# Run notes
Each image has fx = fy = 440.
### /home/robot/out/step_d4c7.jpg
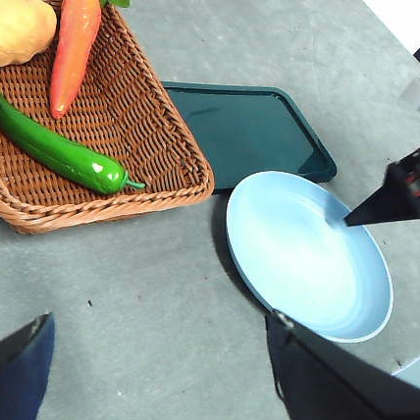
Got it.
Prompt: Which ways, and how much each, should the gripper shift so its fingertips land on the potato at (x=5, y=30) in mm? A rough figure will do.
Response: left 135, up 103 and forward 307

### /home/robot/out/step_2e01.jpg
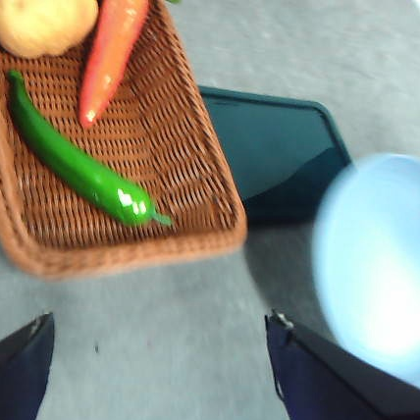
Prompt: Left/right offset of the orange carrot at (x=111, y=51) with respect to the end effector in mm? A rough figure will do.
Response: left 43

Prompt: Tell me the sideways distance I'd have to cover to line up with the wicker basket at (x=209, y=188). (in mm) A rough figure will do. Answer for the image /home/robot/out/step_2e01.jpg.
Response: right 39

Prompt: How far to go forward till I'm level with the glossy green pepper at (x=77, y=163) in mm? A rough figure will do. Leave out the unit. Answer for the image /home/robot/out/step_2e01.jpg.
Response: 219

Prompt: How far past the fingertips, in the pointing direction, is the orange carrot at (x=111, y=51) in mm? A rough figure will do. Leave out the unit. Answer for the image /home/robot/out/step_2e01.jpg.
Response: 293

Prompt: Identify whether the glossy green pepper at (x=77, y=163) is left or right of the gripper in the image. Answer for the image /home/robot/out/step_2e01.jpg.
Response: left

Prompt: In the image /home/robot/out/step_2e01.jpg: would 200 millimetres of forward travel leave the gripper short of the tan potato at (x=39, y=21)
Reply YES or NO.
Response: YES

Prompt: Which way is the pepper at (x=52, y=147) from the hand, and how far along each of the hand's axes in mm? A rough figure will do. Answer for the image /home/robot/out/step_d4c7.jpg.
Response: left 91, up 11 and forward 255

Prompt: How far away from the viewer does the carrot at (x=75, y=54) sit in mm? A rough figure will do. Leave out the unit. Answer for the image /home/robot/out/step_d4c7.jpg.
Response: 417

